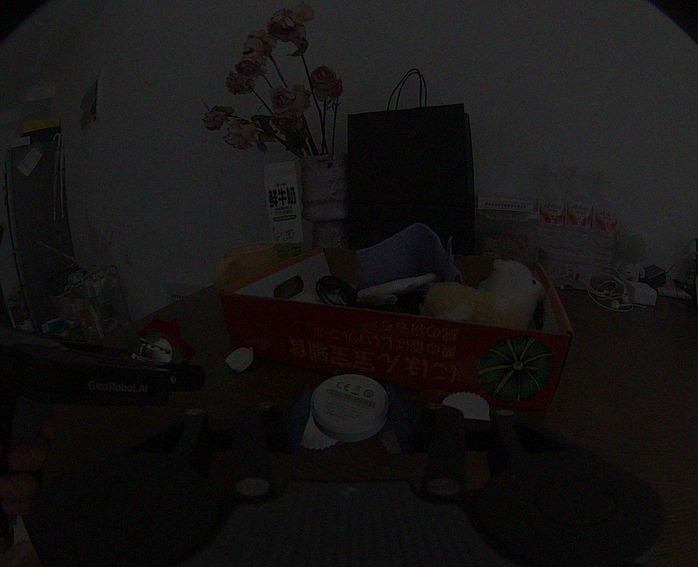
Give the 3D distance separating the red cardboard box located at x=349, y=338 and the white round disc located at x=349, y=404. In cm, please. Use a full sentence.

The distance from the red cardboard box located at x=349, y=338 to the white round disc located at x=349, y=404 is 14.2 cm.

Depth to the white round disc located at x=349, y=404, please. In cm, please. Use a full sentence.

The range from the camera to the white round disc located at x=349, y=404 is 13.1 cm.

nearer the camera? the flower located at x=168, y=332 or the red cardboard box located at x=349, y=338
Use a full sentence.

Between the flower located at x=168, y=332 and the red cardboard box located at x=349, y=338, the one more in the foreground is the flower.

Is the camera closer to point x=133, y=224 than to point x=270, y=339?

Nope.

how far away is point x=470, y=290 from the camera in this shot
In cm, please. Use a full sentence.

The distance from the camera to point x=470, y=290 is 28.3 cm.

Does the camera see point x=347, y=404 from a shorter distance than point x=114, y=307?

Yep.

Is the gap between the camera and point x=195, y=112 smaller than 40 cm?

Nope.

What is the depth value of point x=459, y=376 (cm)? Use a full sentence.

Point x=459, y=376 is at a depth of 24.3 cm.

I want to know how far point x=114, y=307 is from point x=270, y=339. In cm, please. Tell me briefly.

Straight-line distance, point x=114, y=307 to point x=270, y=339: 189.0 cm.

